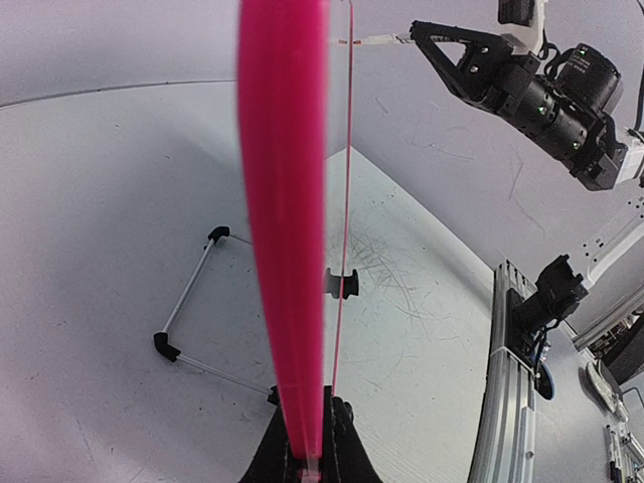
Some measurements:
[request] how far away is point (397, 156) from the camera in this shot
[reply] 740 millimetres
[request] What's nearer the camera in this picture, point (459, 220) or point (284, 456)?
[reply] point (284, 456)
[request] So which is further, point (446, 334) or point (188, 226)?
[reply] point (446, 334)
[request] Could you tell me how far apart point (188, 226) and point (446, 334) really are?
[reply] 364 millimetres
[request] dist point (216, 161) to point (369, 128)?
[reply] 425 millimetres
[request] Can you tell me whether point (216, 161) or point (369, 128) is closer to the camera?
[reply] point (216, 161)
